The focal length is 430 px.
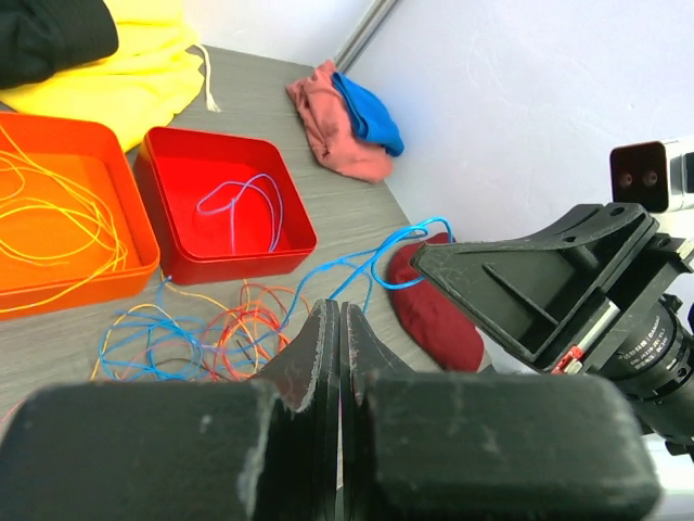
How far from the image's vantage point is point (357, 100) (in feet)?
2.489

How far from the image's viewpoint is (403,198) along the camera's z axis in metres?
0.848

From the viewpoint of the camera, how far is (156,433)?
0.103 ft

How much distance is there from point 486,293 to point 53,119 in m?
0.447

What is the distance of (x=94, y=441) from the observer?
3.1cm

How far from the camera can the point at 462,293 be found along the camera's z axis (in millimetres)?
222

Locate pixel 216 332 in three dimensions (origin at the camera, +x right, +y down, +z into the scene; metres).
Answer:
(-0.146, 0.077, 0.471)

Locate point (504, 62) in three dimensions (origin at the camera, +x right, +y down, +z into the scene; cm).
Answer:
(26.1, -33.4, 70.4)

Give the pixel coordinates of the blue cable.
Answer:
[369, 255]

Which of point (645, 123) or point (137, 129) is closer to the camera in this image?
point (137, 129)

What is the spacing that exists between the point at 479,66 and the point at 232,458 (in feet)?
2.694

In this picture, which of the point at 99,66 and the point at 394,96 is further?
the point at 394,96

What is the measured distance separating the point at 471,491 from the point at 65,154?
1.833 feet

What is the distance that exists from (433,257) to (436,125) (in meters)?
0.653

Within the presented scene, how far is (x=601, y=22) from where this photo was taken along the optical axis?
60.7cm

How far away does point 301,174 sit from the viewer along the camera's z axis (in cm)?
70.2

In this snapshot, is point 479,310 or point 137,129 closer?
point 479,310

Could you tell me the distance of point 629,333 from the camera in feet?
0.728
